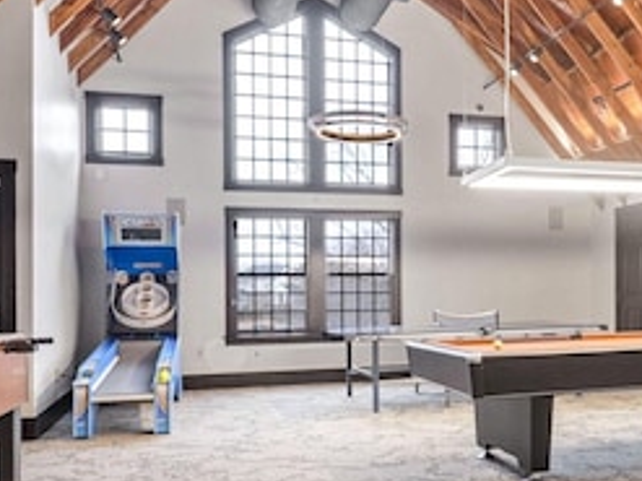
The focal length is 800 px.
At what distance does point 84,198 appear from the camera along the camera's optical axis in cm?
1118

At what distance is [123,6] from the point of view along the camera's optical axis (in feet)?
32.9

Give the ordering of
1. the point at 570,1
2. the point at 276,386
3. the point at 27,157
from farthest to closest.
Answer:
the point at 276,386, the point at 570,1, the point at 27,157

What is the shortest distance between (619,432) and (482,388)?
2745 mm

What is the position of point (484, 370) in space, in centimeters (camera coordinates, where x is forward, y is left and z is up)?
(496, -105, -83)

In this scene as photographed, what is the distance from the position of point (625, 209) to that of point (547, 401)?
22.1 ft

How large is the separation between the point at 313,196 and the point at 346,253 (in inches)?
37.4

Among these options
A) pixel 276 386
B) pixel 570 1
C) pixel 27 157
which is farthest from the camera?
pixel 276 386

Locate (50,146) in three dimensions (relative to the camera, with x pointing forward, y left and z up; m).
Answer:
(8.79, 2.64, 0.92)

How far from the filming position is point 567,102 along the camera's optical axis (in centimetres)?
1134

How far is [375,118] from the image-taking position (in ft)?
26.2

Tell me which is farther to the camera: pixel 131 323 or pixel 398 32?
pixel 398 32

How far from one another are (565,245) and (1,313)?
7.97 meters

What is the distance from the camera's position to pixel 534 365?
199 inches

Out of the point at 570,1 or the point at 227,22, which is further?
the point at 227,22

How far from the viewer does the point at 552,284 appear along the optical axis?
1206 centimetres

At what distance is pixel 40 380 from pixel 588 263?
7.96 metres

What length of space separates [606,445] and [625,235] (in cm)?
560

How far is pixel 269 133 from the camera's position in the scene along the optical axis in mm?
11745

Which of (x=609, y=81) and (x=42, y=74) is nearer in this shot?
(x=42, y=74)

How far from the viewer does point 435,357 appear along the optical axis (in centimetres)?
569

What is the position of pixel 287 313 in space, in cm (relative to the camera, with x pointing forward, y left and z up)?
(1165, 41, -105)

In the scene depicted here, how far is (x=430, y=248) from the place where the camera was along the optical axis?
11771 millimetres
